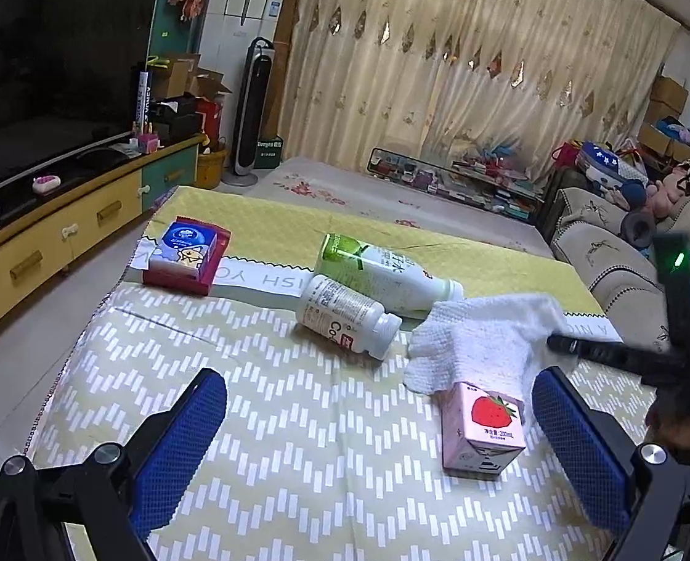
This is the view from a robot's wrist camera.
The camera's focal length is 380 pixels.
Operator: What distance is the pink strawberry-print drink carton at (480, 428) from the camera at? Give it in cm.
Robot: 23 centimetres
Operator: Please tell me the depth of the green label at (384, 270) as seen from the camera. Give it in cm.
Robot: 36 centimetres
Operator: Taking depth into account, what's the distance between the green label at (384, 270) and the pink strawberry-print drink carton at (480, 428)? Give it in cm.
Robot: 18 centimetres
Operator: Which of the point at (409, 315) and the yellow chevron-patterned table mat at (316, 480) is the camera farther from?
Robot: the point at (409, 315)
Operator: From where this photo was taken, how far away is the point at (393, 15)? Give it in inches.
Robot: 89 inches
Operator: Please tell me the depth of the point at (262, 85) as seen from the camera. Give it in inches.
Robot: 84 inches
